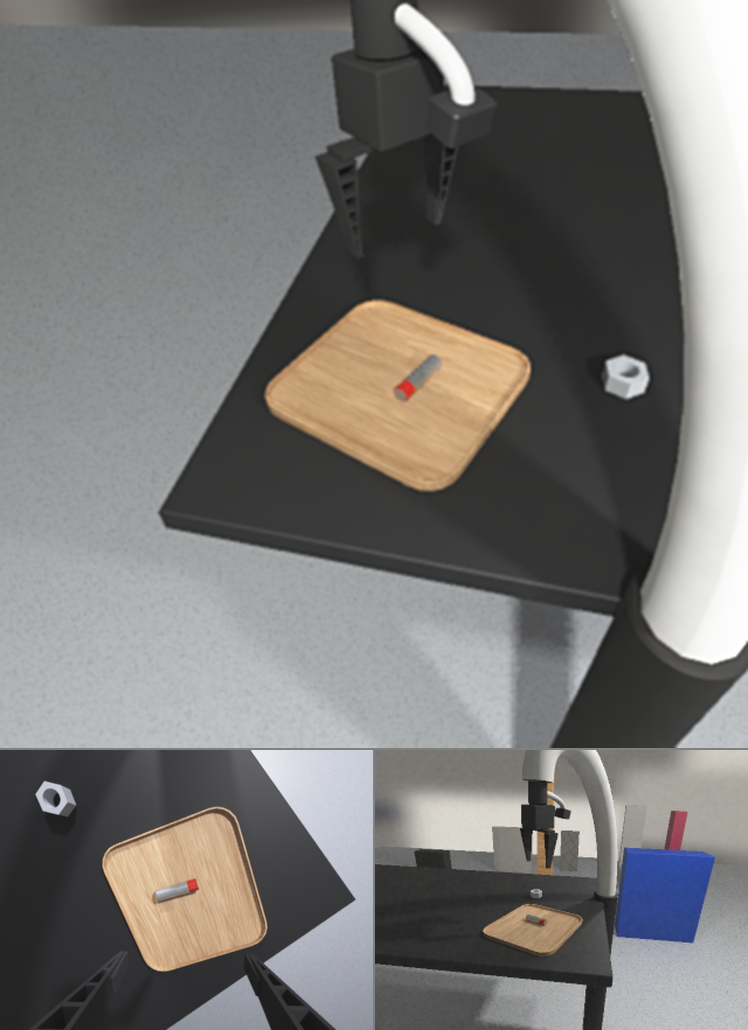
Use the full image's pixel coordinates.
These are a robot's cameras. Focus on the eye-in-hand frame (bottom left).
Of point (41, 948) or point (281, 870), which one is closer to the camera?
point (281, 870)

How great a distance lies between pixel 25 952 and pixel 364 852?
1.47 meters

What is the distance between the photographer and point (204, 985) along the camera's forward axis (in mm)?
343

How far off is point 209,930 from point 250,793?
0.709 feet

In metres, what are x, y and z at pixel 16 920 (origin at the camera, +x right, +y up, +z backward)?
(-0.295, -0.053, -0.325)

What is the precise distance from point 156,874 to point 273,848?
18.4cm

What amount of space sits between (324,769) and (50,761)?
1182mm

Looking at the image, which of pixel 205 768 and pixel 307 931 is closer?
pixel 205 768

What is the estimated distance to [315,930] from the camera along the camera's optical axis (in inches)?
44.53

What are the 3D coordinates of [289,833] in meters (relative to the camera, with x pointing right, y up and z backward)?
(0.154, 0.084, -0.279)

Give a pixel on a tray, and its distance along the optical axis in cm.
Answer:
(195, 913), 30.9 cm

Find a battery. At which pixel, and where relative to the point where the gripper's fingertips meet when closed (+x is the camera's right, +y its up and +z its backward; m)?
(177, 889), offset (-0.013, 0.047, -0.156)

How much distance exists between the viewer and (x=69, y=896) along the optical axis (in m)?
0.31

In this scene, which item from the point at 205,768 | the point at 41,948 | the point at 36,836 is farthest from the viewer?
the point at 41,948

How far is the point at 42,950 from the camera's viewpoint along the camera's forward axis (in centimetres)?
33.7

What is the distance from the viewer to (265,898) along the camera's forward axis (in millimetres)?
303

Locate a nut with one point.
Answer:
(49, 796)

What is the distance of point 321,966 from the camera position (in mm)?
1187

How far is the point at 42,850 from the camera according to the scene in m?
0.30

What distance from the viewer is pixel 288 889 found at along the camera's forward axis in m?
0.30
